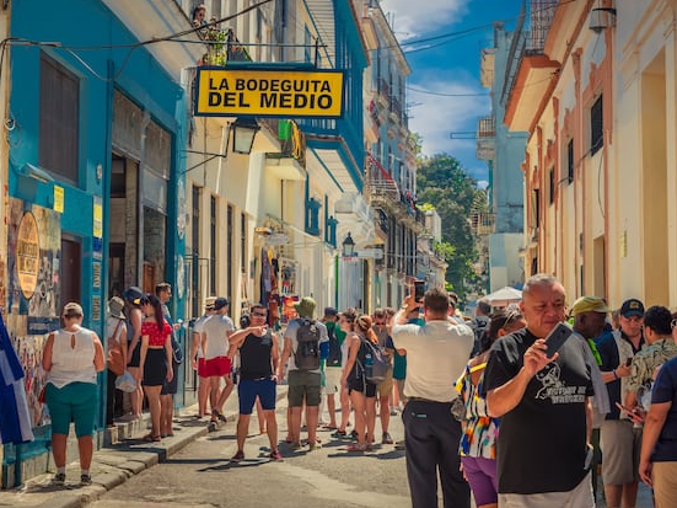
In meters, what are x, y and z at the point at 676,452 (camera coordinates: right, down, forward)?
(1.76, 1.03, 6.24)

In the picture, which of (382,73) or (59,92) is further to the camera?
(382,73)

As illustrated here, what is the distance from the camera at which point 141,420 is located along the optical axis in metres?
15.2

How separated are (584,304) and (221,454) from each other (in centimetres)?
577

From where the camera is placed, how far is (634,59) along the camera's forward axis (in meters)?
13.6

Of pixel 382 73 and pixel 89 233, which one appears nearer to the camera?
pixel 89 233

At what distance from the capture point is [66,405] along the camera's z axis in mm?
10622

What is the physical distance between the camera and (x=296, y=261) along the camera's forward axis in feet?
110

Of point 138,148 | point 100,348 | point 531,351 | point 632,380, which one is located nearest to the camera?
point 531,351

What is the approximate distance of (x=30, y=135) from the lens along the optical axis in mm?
11143

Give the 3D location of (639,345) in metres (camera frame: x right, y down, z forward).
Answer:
(2.49, 0.75, 9.90)

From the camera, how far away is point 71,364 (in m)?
10.6

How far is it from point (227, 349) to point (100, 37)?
4385 millimetres

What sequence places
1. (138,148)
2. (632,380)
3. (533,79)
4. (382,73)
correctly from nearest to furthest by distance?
(632,380) → (138,148) → (533,79) → (382,73)

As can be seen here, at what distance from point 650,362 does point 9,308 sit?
5.68 meters

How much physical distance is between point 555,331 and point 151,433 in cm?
936

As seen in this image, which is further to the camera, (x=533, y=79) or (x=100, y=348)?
(x=533, y=79)

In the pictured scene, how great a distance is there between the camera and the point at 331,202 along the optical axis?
4241 cm

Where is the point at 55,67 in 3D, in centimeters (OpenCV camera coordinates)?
(-298, -197, 1236)

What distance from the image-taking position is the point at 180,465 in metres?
12.6

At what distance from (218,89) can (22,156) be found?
16.2ft

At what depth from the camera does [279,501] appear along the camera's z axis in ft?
33.5

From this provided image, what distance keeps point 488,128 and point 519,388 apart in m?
52.0
